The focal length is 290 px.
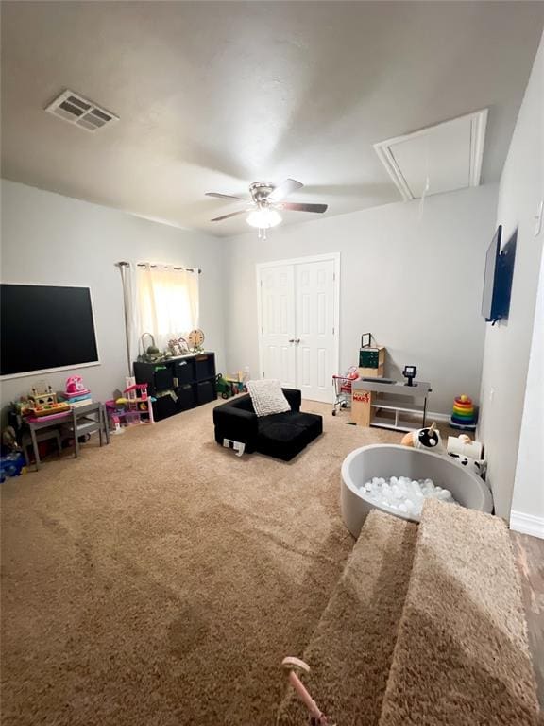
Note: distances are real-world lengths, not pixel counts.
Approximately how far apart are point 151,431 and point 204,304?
2.40 metres

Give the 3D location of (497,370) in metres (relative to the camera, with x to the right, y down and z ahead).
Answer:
(1.63, 0.05, 2.12)

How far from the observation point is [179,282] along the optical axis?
15.0ft

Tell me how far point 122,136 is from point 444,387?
415 centimetres

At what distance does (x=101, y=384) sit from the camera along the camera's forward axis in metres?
3.77

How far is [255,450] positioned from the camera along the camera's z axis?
3033 mm

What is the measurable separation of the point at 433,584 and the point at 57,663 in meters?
1.63

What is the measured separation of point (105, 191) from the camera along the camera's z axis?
3148 millimetres

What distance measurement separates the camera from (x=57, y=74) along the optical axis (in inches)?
62.2

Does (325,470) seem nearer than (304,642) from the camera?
No

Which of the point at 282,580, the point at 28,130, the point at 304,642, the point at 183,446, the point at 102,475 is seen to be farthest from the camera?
the point at 183,446

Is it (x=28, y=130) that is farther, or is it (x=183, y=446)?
(x=183, y=446)

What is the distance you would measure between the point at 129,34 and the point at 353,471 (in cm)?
280

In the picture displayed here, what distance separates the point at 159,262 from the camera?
431 cm

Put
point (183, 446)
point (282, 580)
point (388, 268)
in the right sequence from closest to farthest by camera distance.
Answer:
point (282, 580) < point (183, 446) < point (388, 268)

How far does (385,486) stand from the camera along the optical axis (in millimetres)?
2277

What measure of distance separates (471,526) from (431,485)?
0.90m

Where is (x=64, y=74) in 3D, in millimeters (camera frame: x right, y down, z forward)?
(-1123, -1563, 1583)

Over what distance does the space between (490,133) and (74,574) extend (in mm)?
4097

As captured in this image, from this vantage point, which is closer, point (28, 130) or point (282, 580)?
point (282, 580)

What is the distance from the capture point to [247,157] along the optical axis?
2.43m

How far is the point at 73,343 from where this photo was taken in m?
3.45

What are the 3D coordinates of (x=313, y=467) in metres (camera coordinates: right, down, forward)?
(0.39, 0.98, 2.75)
